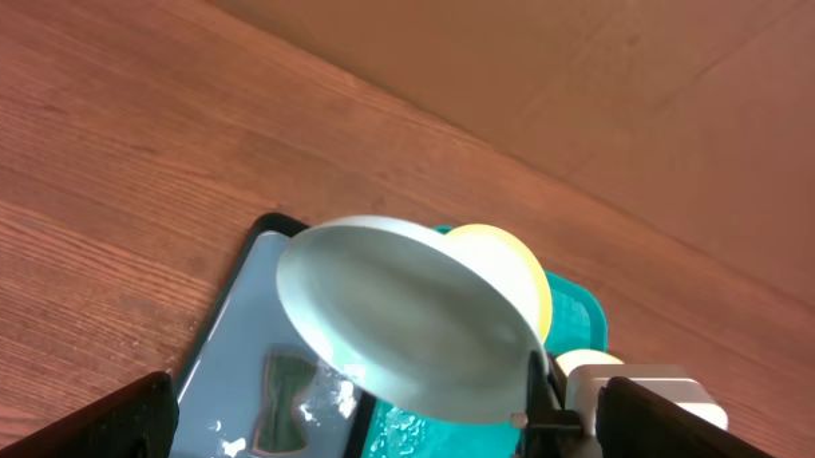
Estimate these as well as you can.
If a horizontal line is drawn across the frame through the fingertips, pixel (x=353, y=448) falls below it.
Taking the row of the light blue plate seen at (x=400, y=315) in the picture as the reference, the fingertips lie below it.
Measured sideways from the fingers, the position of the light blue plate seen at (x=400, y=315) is 1 centimetre right.
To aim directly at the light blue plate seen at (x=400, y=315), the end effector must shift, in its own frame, down.
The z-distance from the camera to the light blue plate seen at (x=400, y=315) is 30 centimetres.
